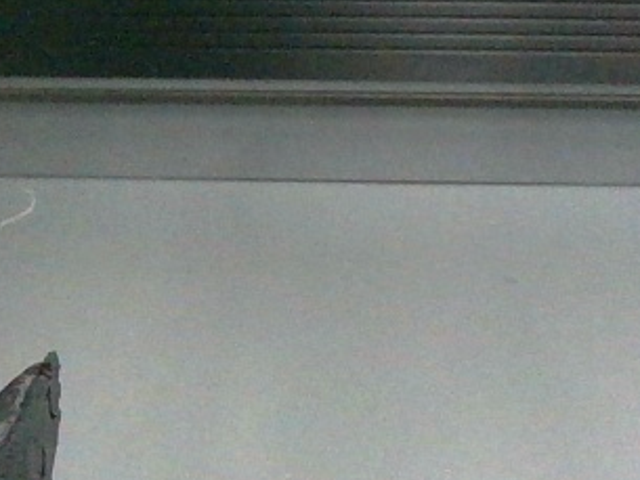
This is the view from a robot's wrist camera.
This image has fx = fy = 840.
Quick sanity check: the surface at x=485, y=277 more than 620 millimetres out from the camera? Yes.
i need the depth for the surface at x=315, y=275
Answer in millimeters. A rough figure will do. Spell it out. One thousand one hundred twenty-five millimetres.
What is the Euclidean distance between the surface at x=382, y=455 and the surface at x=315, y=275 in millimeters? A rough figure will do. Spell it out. Three hundred eighteen millimetres.
